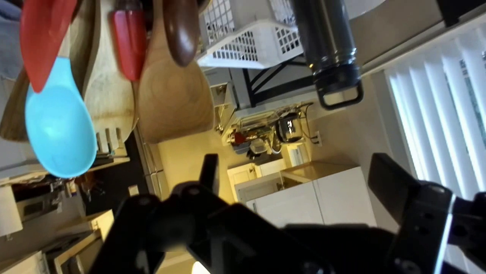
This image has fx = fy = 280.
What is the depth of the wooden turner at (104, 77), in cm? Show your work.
Physical size: about 12.7 cm
Edges: (94, 24), (118, 147)
Size in the image = sqrt((118 - 94)^2 + (147 - 24)^2) = 125 px
Depth = focal length * physical size / size in the image = 280 * 12.7 / 125 = 28.4 cm
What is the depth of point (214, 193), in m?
0.119
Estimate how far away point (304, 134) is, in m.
2.322
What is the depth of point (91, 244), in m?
2.682
